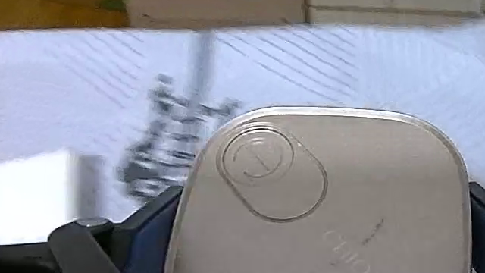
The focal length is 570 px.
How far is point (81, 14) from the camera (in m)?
1.477
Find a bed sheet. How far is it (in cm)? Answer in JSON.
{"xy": [404, 74], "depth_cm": 25.6}
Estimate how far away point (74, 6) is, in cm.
150.4
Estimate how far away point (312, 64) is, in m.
0.261
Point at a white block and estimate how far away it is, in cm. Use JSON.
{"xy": [32, 196], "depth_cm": 18.0}
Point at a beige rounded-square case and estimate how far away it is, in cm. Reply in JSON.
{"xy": [320, 226], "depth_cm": 11.1}
